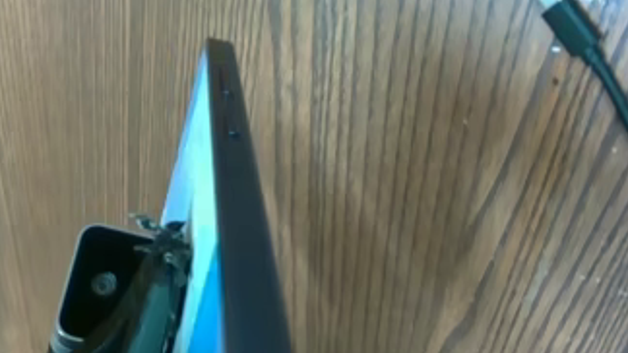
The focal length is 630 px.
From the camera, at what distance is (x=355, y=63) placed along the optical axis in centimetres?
29.8

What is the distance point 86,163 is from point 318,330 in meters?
0.197

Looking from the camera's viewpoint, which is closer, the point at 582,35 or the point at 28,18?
the point at 582,35

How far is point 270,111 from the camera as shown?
1.082 feet

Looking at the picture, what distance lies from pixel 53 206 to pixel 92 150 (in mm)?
76

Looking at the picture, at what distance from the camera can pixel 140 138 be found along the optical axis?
38.6cm

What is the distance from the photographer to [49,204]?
45.9 centimetres

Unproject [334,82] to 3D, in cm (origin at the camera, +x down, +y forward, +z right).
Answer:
(-4.5, 30.6, 0.9)

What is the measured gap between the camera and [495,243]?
0.290 metres

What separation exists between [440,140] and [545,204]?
5.0 cm

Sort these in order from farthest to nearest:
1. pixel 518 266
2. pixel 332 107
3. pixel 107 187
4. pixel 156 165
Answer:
pixel 107 187 > pixel 156 165 > pixel 332 107 > pixel 518 266

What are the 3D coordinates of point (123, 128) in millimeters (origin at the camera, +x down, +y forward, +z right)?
(-31, 392, -122)

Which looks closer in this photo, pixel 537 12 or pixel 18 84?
pixel 537 12

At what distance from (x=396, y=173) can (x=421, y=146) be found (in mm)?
19

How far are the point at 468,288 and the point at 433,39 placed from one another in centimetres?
11.4

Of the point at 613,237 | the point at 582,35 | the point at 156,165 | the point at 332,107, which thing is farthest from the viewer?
the point at 156,165

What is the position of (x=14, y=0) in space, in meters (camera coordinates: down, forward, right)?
(-0.120, 0.408, -0.204)

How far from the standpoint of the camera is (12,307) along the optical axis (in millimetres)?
536

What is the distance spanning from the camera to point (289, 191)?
338 mm

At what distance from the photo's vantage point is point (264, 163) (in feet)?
1.121

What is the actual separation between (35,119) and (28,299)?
17.7 cm

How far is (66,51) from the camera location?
397 mm

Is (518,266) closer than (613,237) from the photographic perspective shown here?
No
